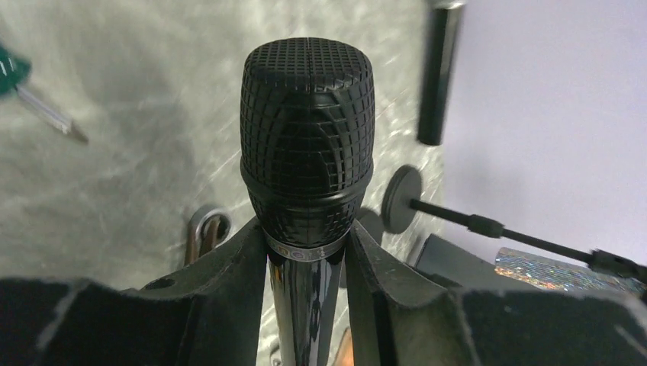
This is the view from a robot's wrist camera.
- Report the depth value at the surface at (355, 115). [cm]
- 9.5 cm.
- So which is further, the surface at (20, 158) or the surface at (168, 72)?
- The surface at (168, 72).
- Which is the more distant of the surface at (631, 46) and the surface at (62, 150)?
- The surface at (631, 46).
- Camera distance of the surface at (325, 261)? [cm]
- 13.0 cm.
